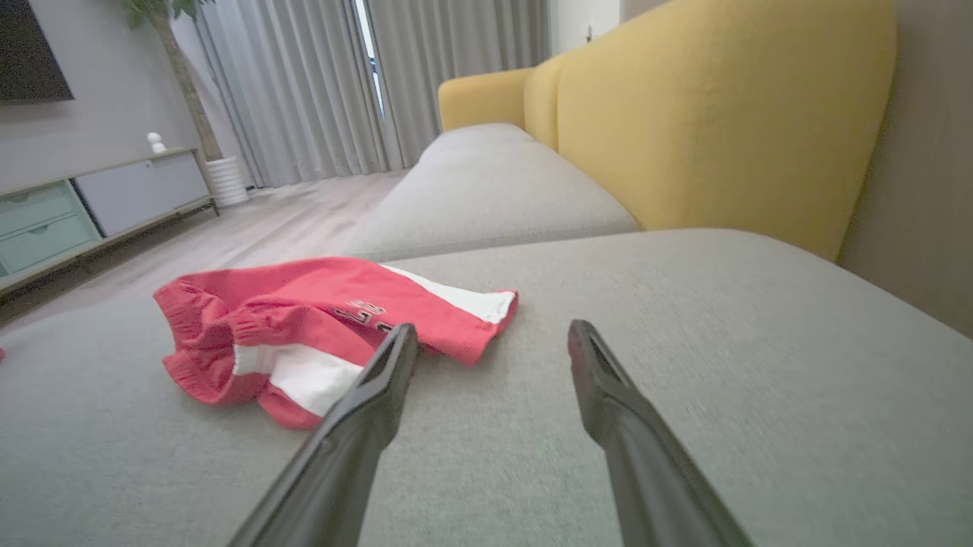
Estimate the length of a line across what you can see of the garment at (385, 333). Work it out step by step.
Physical size: about 25.6 cm
Endpoints: (163, 361), (511, 318)
Size in the image = sqrt((511 - 163)^2 + (361 - 318)^2) = 351 px
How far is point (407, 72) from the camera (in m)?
3.244
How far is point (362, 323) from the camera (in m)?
0.252
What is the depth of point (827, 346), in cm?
24.9
